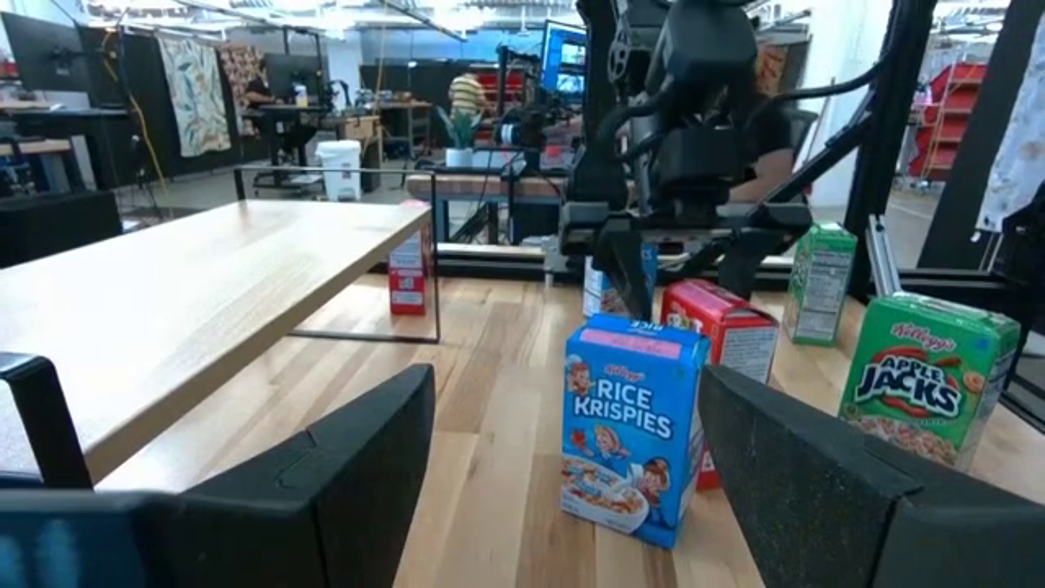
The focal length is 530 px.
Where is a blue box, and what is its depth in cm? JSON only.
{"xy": [632, 433], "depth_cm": 29.4}
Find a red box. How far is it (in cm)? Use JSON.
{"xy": [702, 307], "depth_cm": 32.8}
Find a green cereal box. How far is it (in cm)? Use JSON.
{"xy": [938, 345], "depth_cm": 33.0}
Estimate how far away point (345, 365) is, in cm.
52.2
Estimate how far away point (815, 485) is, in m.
0.070
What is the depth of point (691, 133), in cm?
33.9
